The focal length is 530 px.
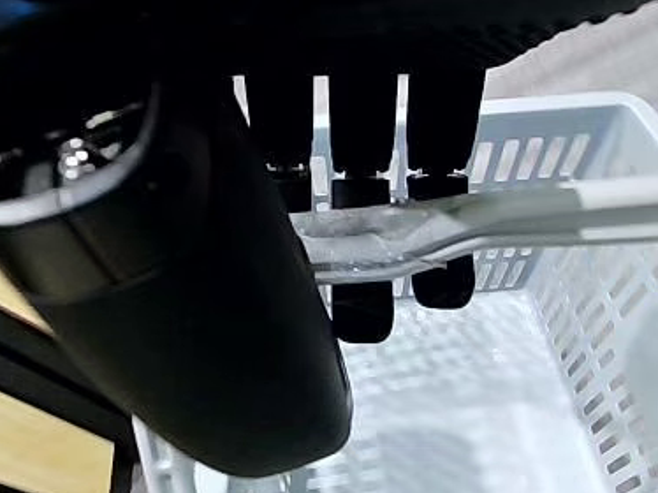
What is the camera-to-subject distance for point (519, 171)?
367mm

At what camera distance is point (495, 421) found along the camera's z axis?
1.282 feet

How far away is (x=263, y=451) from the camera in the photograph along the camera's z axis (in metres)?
0.082

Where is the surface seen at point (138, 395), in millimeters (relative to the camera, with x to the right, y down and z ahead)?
(-24, 19, 67)

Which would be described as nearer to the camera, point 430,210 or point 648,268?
point 430,210

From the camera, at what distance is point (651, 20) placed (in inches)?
35.52

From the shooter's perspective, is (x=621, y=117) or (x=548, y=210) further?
(x=621, y=117)

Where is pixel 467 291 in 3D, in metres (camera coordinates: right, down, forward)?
(0.037, 0.012, 0.145)

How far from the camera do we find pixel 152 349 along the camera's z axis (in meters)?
0.062

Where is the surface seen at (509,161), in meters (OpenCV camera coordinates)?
(0.121, -0.058, 0.359)

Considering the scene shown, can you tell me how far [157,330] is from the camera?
0.198 feet

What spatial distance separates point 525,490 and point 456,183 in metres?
0.304

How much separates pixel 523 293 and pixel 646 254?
140mm

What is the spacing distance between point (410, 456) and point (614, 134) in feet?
0.871

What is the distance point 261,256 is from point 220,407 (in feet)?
0.074

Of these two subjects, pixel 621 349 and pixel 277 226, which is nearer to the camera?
pixel 277 226

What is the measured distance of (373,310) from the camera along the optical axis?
136 millimetres

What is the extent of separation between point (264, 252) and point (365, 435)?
0.395 meters

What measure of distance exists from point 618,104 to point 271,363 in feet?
1.056

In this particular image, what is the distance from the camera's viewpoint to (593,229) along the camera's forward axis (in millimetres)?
111

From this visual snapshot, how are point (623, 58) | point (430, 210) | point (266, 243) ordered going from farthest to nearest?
1. point (623, 58)
2. point (430, 210)
3. point (266, 243)

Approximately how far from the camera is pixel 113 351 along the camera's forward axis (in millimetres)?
61

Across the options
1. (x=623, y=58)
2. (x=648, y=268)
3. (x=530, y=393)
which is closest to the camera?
(x=648, y=268)
